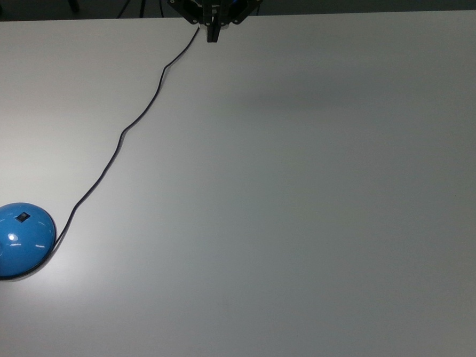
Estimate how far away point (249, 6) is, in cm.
62.8
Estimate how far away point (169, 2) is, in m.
0.603
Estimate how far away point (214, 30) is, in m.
0.680
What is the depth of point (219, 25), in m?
0.657
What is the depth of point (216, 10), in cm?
65.6
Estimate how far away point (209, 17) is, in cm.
63.8
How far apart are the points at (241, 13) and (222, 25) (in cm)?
3.4
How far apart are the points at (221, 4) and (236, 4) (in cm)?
4.2
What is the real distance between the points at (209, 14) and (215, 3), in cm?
1.7
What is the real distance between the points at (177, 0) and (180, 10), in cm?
1.8
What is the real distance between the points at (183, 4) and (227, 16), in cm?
5.9
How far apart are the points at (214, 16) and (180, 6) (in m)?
0.068
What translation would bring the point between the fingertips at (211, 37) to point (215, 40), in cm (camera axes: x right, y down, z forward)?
0.7, 0.8, -0.8
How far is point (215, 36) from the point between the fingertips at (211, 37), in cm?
2.0
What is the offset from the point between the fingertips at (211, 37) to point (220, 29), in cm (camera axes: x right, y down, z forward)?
1.5, -0.3, -2.3
